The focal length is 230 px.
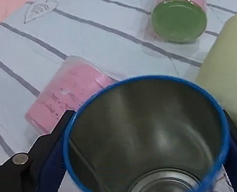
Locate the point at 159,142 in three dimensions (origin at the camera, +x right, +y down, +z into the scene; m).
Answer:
(0.022, 0.027, 0.125)

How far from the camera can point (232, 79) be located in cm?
14.7

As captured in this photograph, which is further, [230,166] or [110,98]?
[110,98]

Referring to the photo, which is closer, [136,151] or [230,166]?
[230,166]

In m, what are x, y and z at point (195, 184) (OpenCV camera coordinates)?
(0.048, 0.060, 0.133)

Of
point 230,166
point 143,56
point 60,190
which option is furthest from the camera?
point 143,56

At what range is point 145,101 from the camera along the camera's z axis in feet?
0.35

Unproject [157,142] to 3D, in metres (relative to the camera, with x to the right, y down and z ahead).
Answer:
(0.022, 0.027, 0.125)

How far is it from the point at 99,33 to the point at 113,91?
0.20 meters

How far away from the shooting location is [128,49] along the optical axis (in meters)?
0.26

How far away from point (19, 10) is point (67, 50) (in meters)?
0.17

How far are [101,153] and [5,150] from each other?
14.0cm

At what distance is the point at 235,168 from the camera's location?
77mm

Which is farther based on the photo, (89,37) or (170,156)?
(89,37)

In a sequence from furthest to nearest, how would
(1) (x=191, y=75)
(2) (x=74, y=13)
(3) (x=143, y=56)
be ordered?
(2) (x=74, y=13)
(3) (x=143, y=56)
(1) (x=191, y=75)

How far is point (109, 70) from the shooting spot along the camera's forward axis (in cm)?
24.8

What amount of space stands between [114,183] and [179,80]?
0.07m

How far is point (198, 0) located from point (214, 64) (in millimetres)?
101

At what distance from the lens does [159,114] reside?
0.11 metres

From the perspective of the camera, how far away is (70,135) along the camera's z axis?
0.301 ft

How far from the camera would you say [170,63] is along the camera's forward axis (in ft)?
0.80

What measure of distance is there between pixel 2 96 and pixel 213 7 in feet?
1.03

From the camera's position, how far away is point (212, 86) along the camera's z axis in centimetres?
15.4
